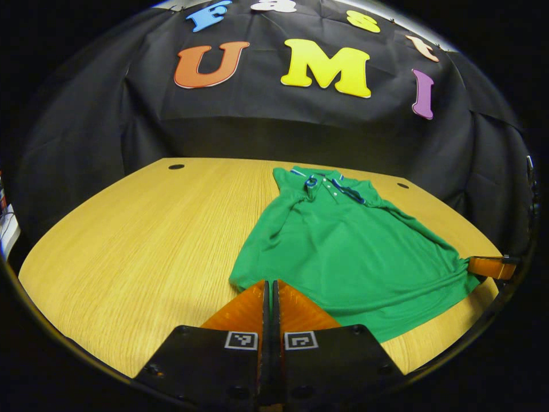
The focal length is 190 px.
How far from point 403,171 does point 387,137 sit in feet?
0.67

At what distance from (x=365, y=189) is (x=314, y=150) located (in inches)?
11.28

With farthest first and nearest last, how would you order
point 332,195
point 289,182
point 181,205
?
point 289,182, point 332,195, point 181,205

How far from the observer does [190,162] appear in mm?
580

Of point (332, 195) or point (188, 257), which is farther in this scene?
point (332, 195)

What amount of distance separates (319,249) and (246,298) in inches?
5.38

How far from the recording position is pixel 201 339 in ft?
0.18

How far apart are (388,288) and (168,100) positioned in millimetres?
862

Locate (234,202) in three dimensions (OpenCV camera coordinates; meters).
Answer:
(-0.074, -0.008, 0.334)

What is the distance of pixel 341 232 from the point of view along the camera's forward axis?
25.9 cm

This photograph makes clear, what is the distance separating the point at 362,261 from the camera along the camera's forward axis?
0.21m

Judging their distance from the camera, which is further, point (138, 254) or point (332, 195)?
point (332, 195)

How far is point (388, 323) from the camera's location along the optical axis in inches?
4.68

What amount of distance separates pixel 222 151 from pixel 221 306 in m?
0.61

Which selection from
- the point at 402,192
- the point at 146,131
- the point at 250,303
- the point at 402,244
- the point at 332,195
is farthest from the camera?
the point at 146,131

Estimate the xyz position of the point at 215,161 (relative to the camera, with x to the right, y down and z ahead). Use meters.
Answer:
(-0.209, -0.182, 0.607)

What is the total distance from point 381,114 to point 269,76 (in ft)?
1.45

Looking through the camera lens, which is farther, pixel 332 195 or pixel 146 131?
pixel 146 131

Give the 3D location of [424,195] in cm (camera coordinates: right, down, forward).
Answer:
(53.9, -4.6, 49.3)

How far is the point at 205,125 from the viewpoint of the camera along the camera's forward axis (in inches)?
22.40

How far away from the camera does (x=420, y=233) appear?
10.47 inches

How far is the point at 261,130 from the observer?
58.9 cm

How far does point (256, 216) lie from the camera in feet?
0.97
